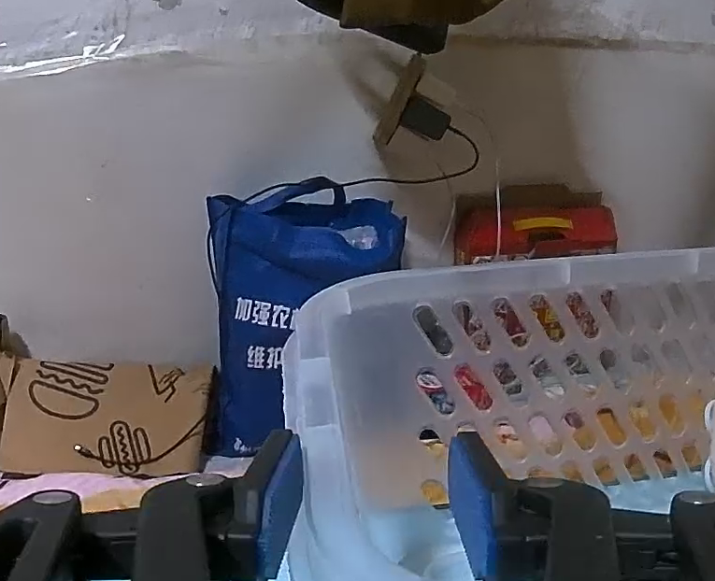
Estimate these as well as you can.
[INFO] depth difference (pixel (458,263) farther than pixel (545,497)): 93.9 centimeters
[INFO] camera-to-pixel (105,526) distance: 9.3 centimeters
[INFO] pixel (162,371) depth estimate: 96.5 centimeters
[INFO] estimated 3D distance, pixel (108,240) to pixel (162,371): 20.0 centimeters
[INFO] pixel (710,243)/pixel (108,240) closer to camera: Pixel (108,240)
[INFO] pixel (652,205) z distance from camera: 108.2 centimeters
[INFO] spatial distance pixel (710,243) to pixel (545,497): 119.6 centimeters
